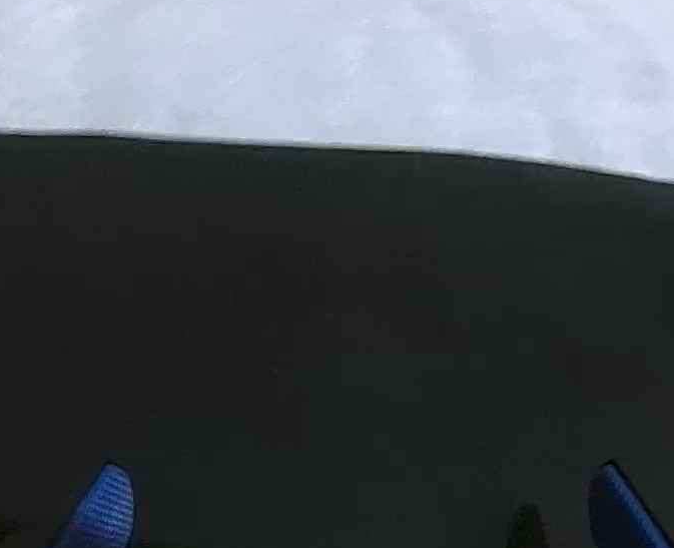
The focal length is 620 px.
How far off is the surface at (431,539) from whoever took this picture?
around 0.126 m
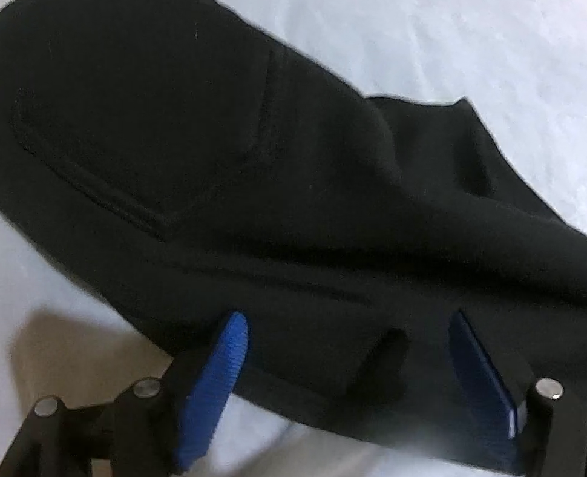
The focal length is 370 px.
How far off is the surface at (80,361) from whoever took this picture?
around 0.145 m
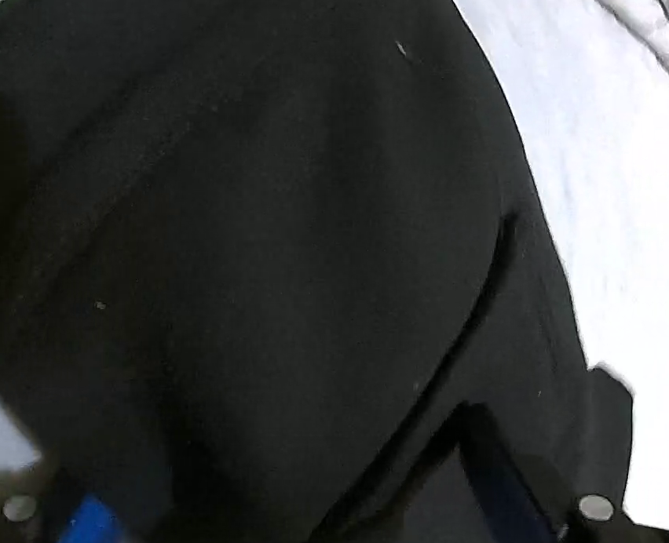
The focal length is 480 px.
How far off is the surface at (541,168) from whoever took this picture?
around 0.294 m
